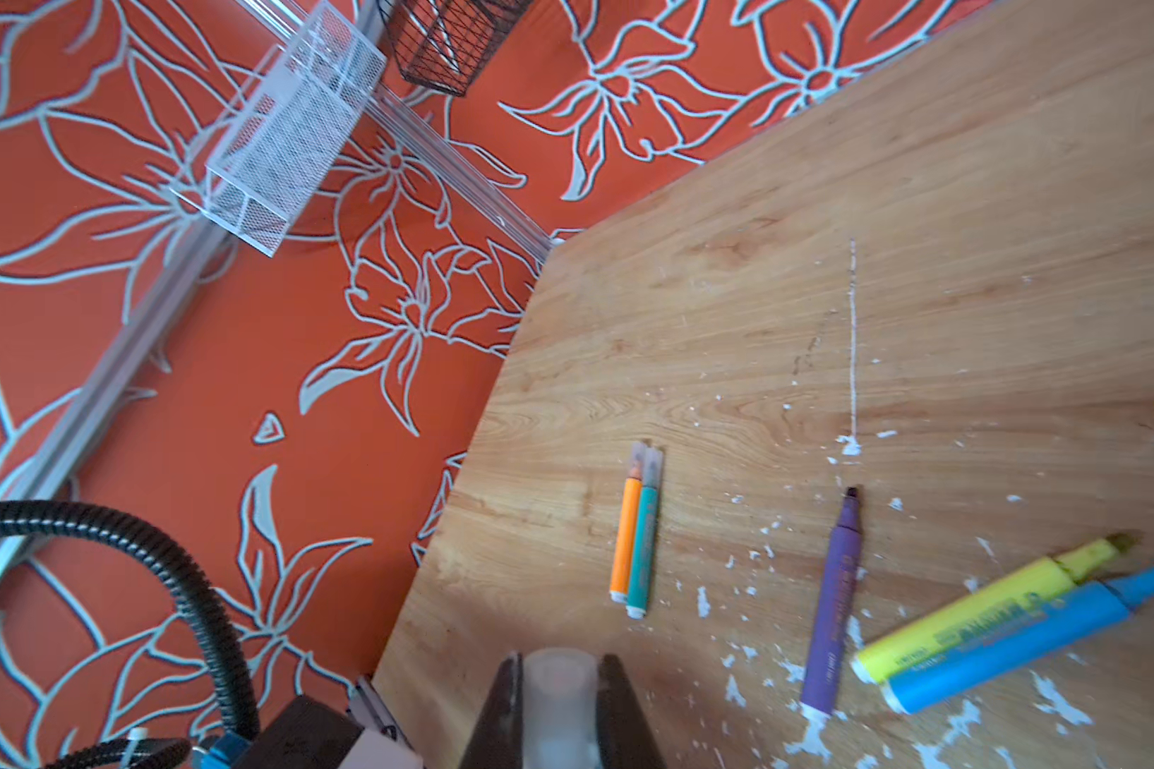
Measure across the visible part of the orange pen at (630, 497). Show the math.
Real span ≈ 13.6 cm
Edge pixels: (617, 601), (638, 441)
Span in the image = sqrt((638 - 617)^2 + (601 - 441)^2) = 161 px
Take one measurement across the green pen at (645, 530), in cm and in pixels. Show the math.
Real span ≈ 13.4 cm
Edge pixels: (635, 618), (656, 449)
Span in the image = sqrt((656 - 635)^2 + (618 - 449)^2) = 170 px
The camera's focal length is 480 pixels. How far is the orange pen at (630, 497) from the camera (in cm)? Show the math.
Depth = focal length * real span / span in the image = 480 * 13.6 / 161 = 40.5 cm
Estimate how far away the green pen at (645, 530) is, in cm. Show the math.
Depth = focal length * real span / span in the image = 480 * 13.4 / 170 = 37.8 cm
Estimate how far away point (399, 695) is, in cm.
58.7
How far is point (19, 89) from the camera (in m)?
0.515
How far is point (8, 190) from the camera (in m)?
0.506
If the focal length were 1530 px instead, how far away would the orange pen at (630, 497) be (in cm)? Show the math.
Depth = focal length * real span / span in the image = 1530 * 13.6 / 161 = 129.2 cm
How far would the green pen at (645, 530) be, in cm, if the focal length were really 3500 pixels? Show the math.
Depth = focal length * real span / span in the image = 3500 * 13.4 / 170 = 275.9 cm
